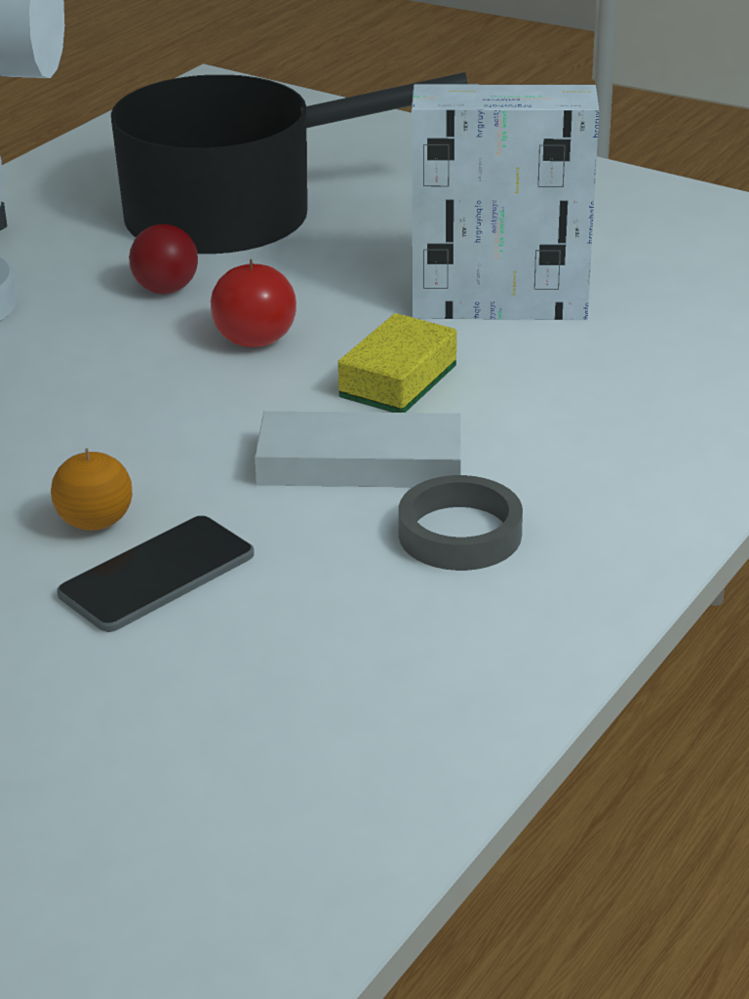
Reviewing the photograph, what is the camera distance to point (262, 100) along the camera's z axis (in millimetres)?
1968

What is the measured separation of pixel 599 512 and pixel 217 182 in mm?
583

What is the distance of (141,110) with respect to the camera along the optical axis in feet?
6.395

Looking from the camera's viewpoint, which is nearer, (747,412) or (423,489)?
(423,489)

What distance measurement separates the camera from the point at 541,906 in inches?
90.60

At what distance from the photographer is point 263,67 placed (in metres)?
4.717

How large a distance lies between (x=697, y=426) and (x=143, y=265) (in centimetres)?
55.2

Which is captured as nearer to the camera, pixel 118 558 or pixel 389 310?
pixel 118 558

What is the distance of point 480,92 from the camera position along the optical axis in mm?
1663

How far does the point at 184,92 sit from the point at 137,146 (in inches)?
6.61

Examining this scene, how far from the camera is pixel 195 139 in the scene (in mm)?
2002

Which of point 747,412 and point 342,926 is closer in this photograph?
point 342,926

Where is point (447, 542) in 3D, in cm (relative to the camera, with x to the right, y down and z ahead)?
(5.5, 3.3, 140.2)

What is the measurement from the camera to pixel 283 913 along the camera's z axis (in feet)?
3.680

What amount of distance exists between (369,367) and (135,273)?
304 millimetres

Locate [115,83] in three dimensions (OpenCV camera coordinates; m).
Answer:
(-0.651, -1.046, 4.643)

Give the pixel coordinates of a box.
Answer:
(357, 448)

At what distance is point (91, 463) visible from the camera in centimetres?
143.8
